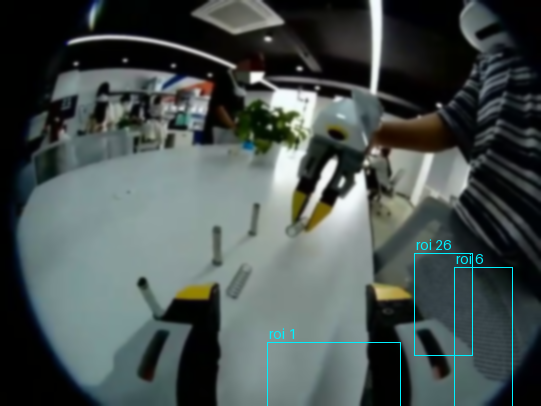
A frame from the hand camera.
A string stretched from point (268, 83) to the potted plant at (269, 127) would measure 4819 millimeters.
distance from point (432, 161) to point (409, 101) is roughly 1446 millimeters
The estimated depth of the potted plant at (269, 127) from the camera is 761 millimeters.
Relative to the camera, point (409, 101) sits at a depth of 2767 millimeters.
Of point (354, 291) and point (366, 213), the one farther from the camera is point (366, 213).
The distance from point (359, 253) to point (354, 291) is 111 millimeters.
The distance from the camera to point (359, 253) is 329 millimeters.
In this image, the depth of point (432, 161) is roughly 2879 millimeters.
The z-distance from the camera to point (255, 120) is 764 millimeters.
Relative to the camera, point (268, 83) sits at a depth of 4268 millimeters.
